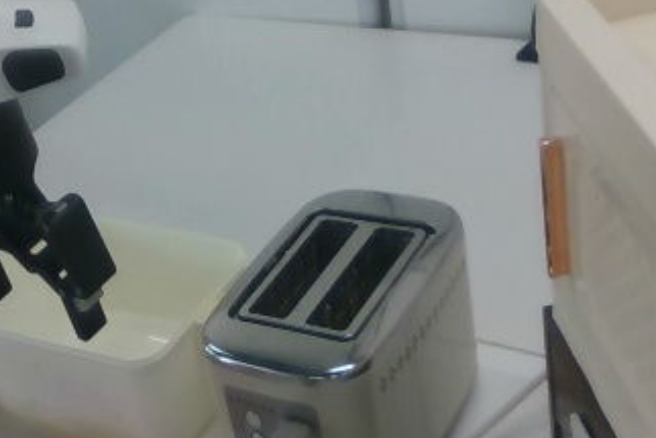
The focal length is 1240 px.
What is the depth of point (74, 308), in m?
0.754
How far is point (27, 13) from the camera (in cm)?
68.8
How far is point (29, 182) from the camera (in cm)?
72.1
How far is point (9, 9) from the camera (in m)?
0.691
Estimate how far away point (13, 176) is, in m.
0.711
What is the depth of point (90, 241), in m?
0.720
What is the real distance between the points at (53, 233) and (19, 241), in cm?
4.1
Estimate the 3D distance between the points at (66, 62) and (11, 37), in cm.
3.2
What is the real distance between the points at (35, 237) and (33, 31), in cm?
13.4
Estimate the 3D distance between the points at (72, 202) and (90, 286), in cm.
5.1
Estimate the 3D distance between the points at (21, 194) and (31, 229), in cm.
2.2
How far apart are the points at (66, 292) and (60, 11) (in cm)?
16.6
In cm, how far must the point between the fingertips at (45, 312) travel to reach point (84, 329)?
5.1
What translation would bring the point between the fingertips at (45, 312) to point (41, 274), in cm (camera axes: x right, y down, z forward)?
0.3, -2.7, -6.4
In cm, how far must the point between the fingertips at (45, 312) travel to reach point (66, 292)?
7.1
